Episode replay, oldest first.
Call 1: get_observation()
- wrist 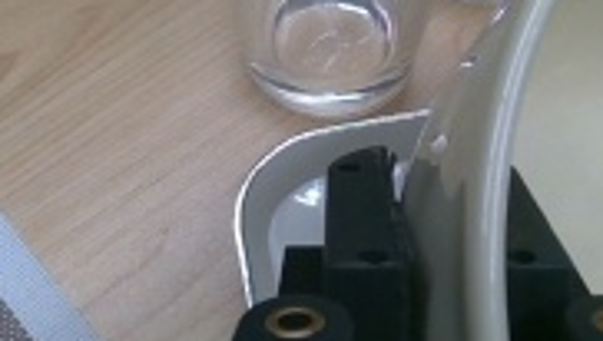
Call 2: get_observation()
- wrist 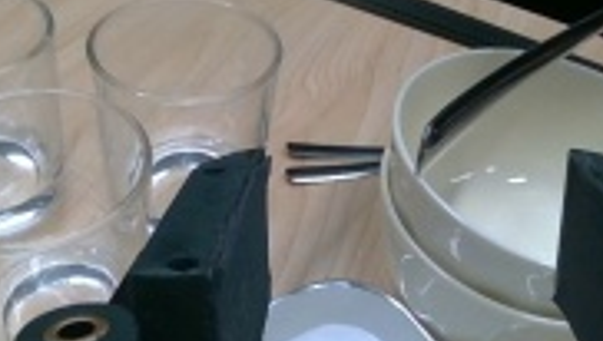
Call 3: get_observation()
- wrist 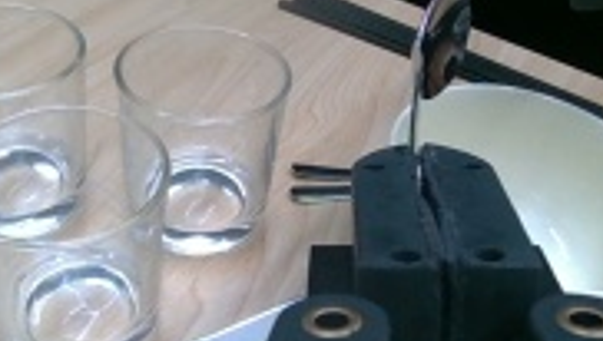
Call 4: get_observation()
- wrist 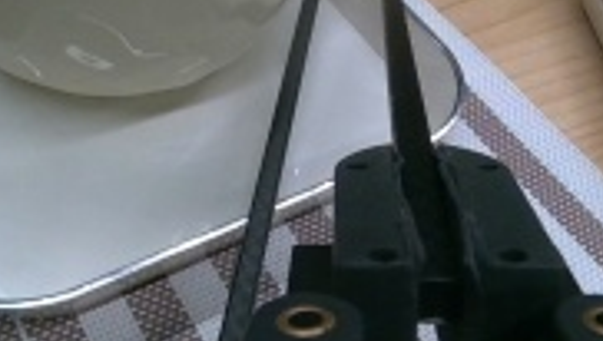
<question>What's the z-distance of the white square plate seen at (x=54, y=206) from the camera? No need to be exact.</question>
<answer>It's 19 centimetres away.</answer>
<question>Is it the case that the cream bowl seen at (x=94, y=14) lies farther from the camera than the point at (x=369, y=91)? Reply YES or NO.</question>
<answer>NO</answer>
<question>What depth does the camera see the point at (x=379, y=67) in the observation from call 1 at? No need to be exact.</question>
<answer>Close to 23 centimetres.</answer>
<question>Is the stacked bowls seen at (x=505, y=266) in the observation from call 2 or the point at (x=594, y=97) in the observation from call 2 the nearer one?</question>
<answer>It's the stacked bowls seen at (x=505, y=266) in the observation from call 2.</answer>
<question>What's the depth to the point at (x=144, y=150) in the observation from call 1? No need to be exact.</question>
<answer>25 centimetres.</answer>
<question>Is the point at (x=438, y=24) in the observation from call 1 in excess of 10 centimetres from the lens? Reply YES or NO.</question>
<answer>YES</answer>
